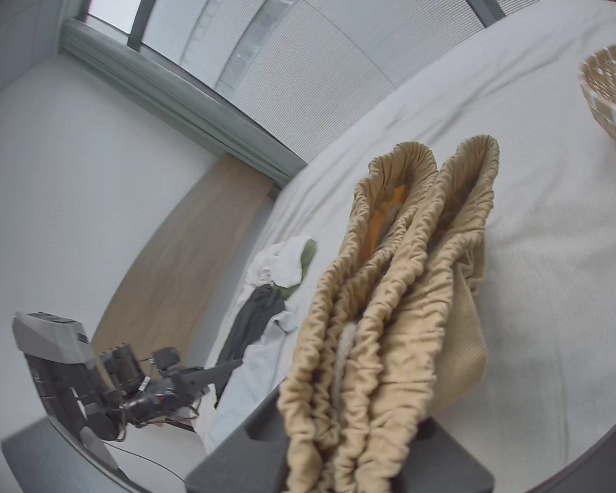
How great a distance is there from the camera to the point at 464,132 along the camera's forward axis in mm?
284

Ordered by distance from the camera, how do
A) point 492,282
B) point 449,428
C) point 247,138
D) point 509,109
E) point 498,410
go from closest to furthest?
point 498,410, point 449,428, point 492,282, point 509,109, point 247,138

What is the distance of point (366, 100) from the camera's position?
995mm

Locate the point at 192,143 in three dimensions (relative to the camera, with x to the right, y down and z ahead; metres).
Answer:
(-0.818, -0.711, 1.322)

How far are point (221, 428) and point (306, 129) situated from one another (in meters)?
1.430

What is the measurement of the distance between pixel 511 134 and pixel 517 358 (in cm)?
29.8

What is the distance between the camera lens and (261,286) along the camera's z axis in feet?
1.905

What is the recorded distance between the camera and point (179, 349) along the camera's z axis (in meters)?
0.780

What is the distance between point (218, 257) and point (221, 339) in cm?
41.3

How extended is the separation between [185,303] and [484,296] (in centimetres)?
104.0

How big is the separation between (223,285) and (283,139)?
97.7 cm

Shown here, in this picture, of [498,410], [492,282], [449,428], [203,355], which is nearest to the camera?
[498,410]

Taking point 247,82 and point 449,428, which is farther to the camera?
point 247,82

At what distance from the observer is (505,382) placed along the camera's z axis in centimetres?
10.3

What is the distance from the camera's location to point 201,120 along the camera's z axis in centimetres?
115.6

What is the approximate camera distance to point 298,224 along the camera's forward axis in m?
0.738

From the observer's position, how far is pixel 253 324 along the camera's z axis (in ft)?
1.666

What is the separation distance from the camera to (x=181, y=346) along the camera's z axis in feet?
2.605

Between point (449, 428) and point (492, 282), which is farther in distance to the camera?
point (492, 282)

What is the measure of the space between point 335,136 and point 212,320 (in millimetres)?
1218

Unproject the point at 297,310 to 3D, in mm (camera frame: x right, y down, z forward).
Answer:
(-25, 139, 450)

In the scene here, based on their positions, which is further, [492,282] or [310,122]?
[310,122]

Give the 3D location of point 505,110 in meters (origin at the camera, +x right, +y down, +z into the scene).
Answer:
(0.318, -0.234, 0.220)
